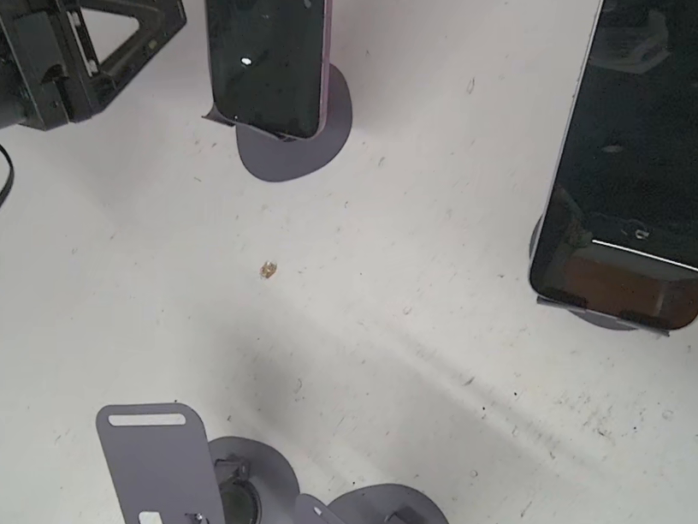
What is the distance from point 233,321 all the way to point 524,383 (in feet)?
0.57

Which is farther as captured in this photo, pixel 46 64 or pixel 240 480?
pixel 240 480

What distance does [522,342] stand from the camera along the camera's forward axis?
0.33 meters

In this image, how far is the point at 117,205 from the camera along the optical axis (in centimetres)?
41.7

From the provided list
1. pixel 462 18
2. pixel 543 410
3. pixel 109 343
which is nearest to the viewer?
pixel 543 410

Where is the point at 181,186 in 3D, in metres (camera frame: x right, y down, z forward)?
(-0.121, -0.049, 0.409)

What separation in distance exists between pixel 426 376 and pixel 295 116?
0.501 feet

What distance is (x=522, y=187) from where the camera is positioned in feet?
1.17

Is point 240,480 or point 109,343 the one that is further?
point 109,343

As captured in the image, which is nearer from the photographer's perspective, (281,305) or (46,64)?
(46,64)

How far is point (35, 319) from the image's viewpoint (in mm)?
397

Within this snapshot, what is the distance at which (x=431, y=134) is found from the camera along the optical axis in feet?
1.25

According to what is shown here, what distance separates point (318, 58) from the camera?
0.32 metres

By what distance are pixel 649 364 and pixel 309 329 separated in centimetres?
17.6

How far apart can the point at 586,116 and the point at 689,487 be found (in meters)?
0.17

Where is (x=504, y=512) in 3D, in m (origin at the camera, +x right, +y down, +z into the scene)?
(0.077, 0.120, 0.295)

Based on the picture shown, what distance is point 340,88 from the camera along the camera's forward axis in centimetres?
40.9

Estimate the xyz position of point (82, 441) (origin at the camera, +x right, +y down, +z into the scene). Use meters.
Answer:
(-0.179, 0.113, 0.354)

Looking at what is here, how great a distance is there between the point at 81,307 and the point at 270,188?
0.16 meters

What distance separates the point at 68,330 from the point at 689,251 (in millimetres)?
363

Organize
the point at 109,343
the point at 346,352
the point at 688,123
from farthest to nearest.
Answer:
the point at 109,343 → the point at 346,352 → the point at 688,123

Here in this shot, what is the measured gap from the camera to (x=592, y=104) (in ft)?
0.79

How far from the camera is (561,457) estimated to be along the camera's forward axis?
300 mm
